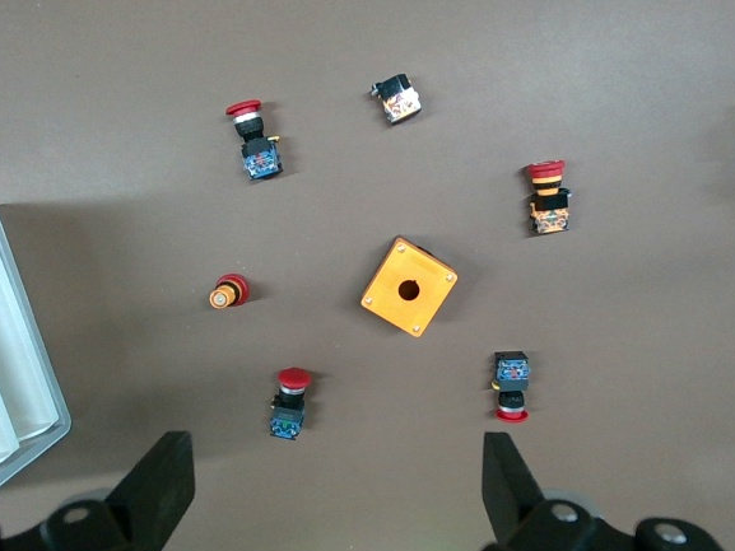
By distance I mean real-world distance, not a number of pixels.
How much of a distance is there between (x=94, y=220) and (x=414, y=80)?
392mm

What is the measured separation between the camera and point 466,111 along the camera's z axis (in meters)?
0.53

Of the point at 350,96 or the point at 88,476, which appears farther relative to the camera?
the point at 88,476

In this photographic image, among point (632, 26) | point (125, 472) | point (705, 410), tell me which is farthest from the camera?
point (125, 472)

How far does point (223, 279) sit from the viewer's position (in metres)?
0.57

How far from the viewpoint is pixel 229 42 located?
52.4 centimetres

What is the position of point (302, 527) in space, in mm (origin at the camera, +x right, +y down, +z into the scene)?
(-84, 328, 639)

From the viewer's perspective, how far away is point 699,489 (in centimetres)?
60.4

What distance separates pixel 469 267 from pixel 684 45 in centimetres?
32.0

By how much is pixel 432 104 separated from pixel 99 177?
0.38 meters

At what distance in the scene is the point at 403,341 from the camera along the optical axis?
1.908 ft

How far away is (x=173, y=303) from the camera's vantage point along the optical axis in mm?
584

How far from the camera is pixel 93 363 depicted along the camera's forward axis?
0.60 metres

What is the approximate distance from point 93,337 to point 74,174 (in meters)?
0.19

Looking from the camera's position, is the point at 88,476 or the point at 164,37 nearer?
the point at 164,37

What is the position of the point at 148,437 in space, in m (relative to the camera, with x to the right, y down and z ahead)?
(-0.275, 0.203, 0.621)

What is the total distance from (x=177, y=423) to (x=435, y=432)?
0.32 meters

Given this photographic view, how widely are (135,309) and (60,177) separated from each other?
169 mm

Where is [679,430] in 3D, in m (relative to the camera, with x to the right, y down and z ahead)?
(0.383, 0.190, 0.589)

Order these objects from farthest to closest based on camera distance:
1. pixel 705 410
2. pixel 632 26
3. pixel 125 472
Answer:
pixel 125 472 > pixel 705 410 > pixel 632 26

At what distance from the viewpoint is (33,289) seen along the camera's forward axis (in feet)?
1.93

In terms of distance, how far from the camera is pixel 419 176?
54.2 cm

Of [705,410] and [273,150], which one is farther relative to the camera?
[705,410]
